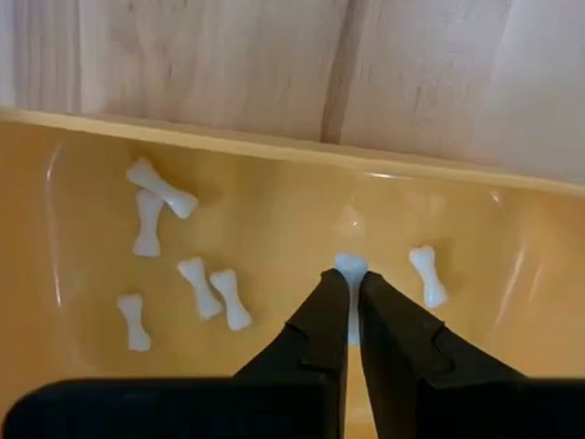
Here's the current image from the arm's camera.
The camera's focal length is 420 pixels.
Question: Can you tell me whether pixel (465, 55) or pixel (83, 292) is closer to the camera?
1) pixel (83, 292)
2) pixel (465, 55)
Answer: 2) pixel (465, 55)

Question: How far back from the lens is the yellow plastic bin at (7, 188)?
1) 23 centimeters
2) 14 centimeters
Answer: 2) 14 centimeters

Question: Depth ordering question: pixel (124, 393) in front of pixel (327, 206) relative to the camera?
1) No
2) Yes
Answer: 2) Yes

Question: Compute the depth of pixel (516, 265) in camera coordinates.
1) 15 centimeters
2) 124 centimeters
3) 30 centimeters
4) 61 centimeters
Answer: 1) 15 centimeters

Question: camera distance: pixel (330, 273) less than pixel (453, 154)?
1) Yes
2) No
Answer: 1) Yes

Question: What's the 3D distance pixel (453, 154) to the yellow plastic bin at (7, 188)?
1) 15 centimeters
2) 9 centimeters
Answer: 1) 15 centimeters

